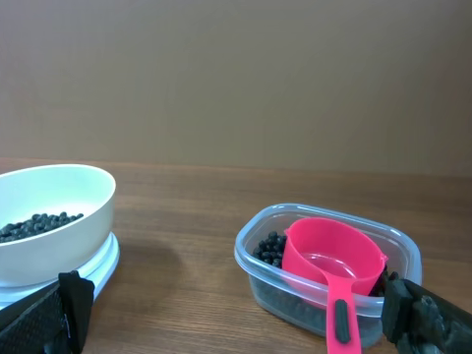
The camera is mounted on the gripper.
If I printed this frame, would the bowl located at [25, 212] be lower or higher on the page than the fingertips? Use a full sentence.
The bowl located at [25, 212] is higher in the frame.
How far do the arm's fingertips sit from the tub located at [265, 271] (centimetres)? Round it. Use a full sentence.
The straight-line distance between the gripper tips and the tub located at [265, 271] is 18 cm.
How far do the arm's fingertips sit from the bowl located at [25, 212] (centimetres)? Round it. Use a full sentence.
The straight-line distance between the gripper tips and the bowl located at [25, 212] is 38 cm.
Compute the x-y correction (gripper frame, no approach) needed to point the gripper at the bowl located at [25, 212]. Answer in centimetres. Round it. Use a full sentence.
The alignment correction needed for the bowl located at [25, 212] in the gripper frame is 26 cm to the left and 13 cm down.
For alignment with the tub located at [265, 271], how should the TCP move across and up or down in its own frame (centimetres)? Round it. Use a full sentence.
To center the tub located at [265, 271] on the tool axis, the gripper moves 2 cm to the right and 11 cm down.
